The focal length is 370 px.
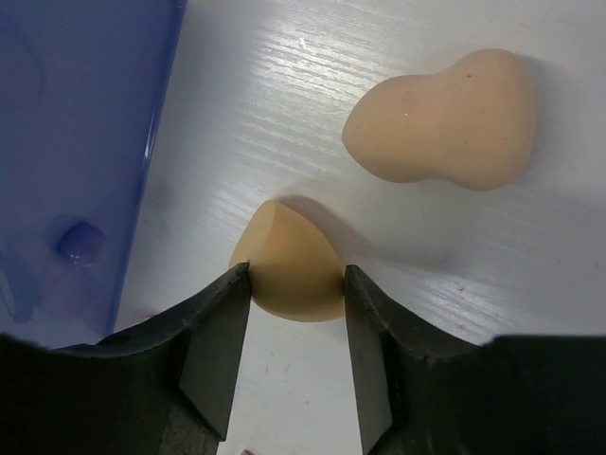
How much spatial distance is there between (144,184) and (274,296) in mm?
100

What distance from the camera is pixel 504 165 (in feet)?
0.320

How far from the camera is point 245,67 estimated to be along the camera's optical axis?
5.85 inches

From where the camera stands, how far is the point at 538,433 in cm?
2.9

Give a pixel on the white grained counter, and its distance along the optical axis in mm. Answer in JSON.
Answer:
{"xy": [285, 85], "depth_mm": 145}

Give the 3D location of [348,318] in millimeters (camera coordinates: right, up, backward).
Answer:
(13, -33, -130)

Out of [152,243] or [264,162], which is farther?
[152,243]

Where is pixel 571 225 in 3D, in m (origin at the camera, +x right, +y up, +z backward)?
(0.089, 0.000, -0.126)

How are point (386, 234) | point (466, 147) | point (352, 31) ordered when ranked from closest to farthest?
point (466, 147), point (352, 31), point (386, 234)

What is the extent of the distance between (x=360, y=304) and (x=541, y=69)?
0.300ft

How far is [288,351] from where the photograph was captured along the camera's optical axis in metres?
0.194

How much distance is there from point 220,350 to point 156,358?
0.041 metres

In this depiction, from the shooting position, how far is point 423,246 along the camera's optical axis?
148mm

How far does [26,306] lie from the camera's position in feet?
0.528

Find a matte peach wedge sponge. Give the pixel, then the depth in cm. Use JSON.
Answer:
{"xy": [289, 270], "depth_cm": 13.5}

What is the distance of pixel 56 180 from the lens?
0.139 metres

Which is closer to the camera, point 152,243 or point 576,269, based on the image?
point 576,269

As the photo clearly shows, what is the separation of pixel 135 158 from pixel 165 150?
0.045ft

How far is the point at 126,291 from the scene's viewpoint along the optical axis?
0.226 metres
